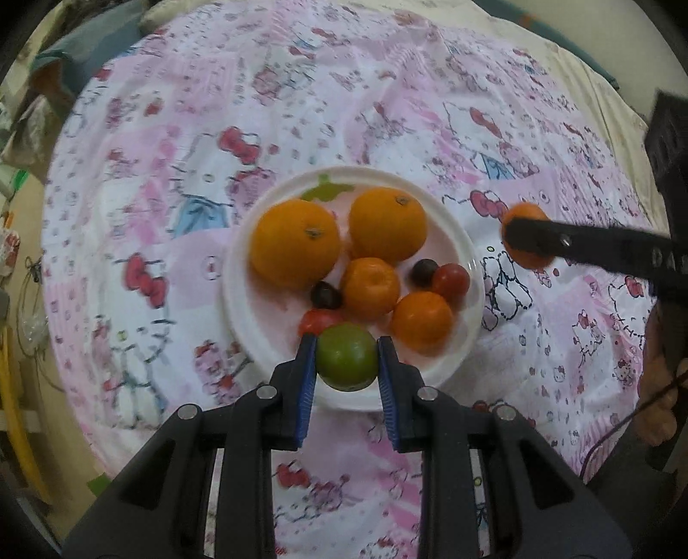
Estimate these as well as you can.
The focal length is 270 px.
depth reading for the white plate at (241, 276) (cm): 18
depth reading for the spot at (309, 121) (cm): 24
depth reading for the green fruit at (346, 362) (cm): 10
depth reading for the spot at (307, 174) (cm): 22
